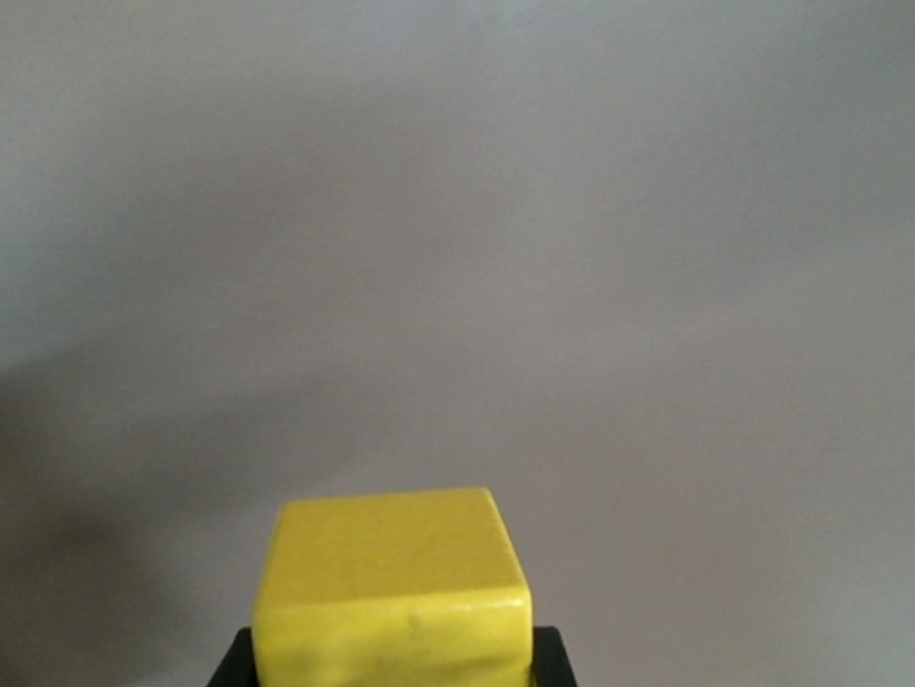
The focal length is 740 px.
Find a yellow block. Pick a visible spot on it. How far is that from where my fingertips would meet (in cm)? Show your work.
Where the fingertips would meet: pixel (400, 661), depth ≈ 16.4 cm
Yellow block: pixel (391, 617), depth ≈ 13.6 cm
Ahead = object depth - fingertip depth = 13.6 - 16.4 = -2.8 cm
Right of the fingertips ≈ 0.0 cm
Down from the fingertips ≈ -1.8 cm
Distance = √(ahead² + right² + down²) = √((-2.8)² + 0.0² + (-1.8)²) = 3.3 cm
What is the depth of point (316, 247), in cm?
32.7
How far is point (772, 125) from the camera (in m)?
0.32
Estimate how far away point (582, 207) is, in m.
0.33
